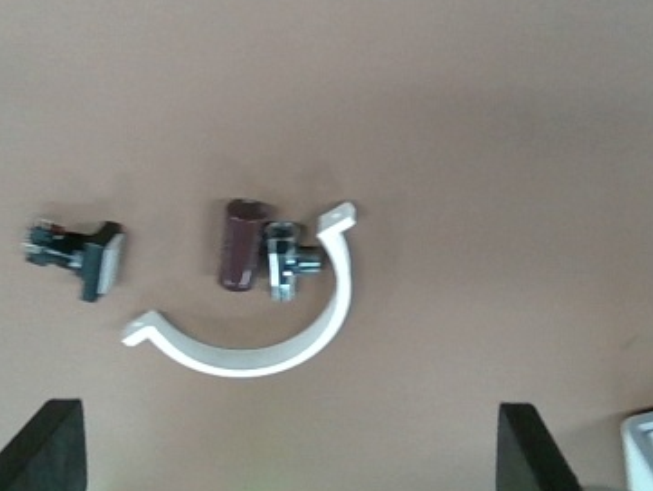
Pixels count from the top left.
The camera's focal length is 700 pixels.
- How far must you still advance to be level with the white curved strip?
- roughly 13.9 inches
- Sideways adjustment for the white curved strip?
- 5.0 inches left
